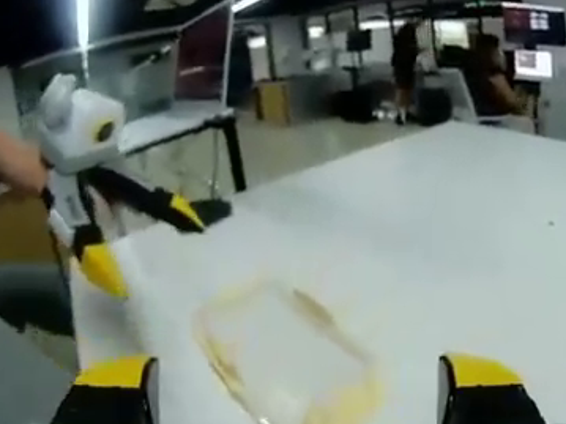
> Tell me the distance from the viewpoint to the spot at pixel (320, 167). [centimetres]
73.4 cm.
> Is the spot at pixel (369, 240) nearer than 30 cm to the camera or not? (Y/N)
N.
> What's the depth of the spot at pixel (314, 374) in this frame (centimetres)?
25.1 cm.
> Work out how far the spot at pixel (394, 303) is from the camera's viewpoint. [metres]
0.314 m.
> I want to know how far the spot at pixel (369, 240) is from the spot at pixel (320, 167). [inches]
13.1 in.
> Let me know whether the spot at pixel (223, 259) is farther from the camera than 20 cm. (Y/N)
Y.
